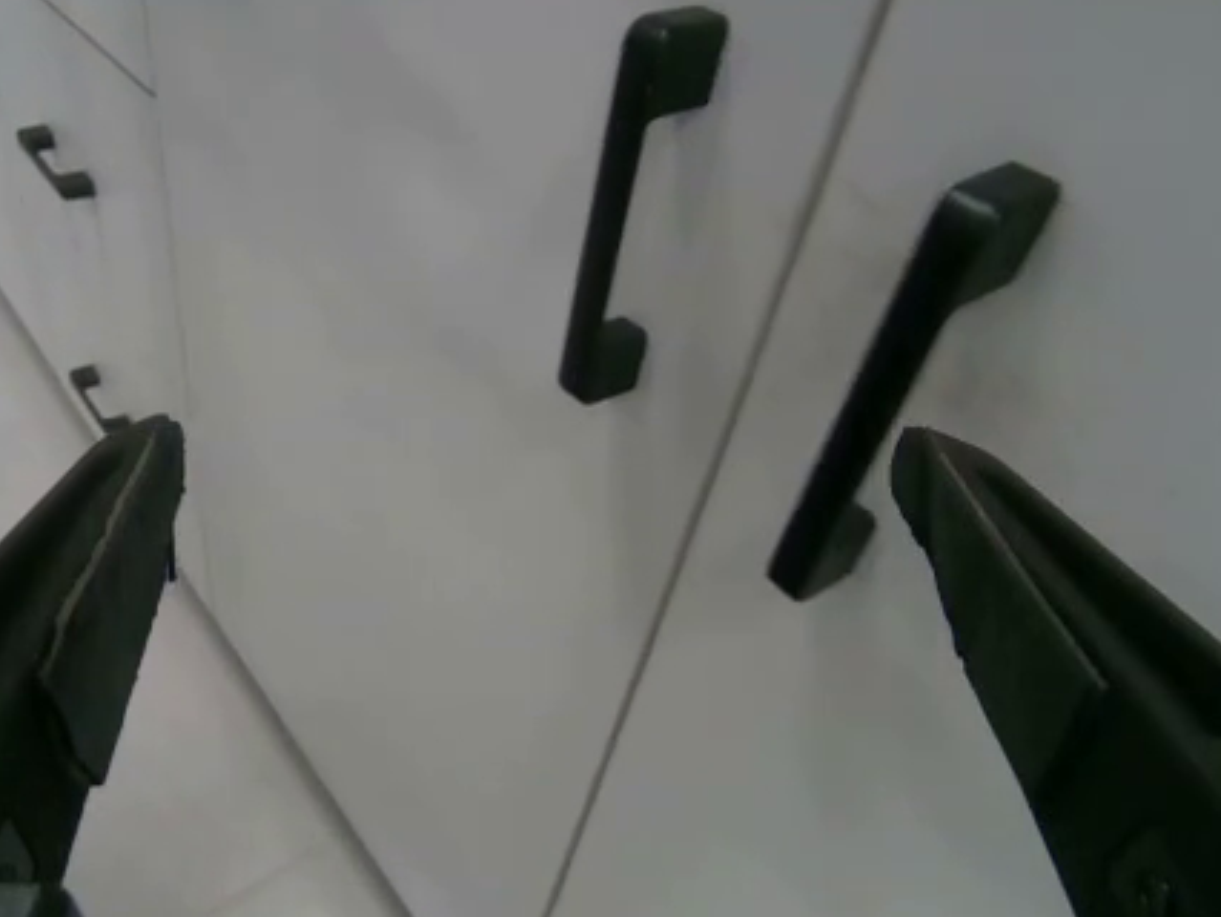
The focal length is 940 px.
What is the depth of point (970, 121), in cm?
17.9
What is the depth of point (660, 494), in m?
0.283
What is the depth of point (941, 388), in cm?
20.0
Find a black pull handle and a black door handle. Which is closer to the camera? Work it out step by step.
Black pull handle: pixel (666, 55), depth: about 20.6 cm
Black door handle: pixel (984, 227), depth: about 16.2 cm
Compare the depths: 16.2 < 20.6
Closer: black door handle
